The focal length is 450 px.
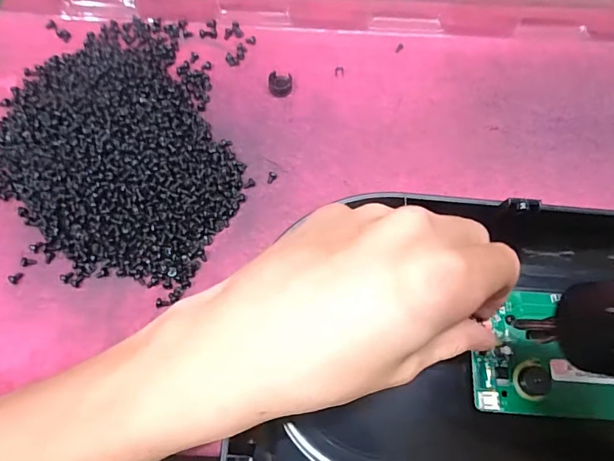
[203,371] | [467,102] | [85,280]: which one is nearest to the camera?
[203,371]

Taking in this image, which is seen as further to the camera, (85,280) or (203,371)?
(85,280)

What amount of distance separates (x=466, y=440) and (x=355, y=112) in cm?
22.9

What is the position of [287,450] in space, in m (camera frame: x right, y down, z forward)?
(-0.009, 0.104, 0.213)

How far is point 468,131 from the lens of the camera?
0.914ft

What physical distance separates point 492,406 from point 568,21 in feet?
0.849

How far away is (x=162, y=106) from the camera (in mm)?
262

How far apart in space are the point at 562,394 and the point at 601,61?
222 millimetres

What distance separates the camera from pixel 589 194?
10.62 inches

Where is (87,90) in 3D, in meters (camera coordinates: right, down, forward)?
(-0.123, -0.079, 0.251)

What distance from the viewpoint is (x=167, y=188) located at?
0.792ft

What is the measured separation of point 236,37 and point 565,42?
22.0 cm

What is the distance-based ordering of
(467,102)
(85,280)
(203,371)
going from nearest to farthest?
(203,371), (85,280), (467,102)

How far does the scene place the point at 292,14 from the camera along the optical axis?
295mm

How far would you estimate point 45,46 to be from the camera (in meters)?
0.279

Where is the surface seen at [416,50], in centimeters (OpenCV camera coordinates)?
(7.2, -11.8, 29.7)

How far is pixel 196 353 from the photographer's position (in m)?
0.153

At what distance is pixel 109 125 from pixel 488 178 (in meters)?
0.219

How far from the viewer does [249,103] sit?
0.277 meters

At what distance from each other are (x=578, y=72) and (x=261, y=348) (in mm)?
285

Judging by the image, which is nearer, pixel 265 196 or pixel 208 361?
pixel 208 361

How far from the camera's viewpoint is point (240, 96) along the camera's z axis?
0.278 meters

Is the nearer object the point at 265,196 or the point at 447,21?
the point at 265,196
